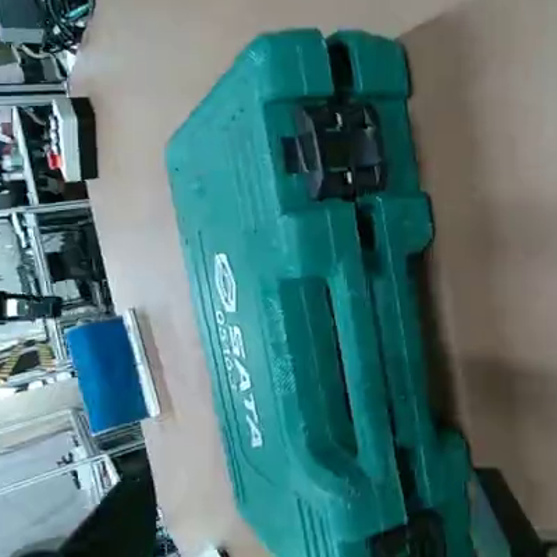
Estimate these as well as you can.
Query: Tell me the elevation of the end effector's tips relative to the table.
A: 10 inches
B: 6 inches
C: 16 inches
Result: B
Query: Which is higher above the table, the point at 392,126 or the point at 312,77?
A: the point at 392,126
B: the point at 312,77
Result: B
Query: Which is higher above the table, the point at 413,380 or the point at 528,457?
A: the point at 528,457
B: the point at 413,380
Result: B
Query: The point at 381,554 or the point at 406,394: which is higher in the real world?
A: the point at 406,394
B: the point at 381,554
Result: B
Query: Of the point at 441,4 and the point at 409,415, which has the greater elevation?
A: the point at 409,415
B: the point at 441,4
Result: A
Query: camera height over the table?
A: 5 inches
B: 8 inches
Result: B
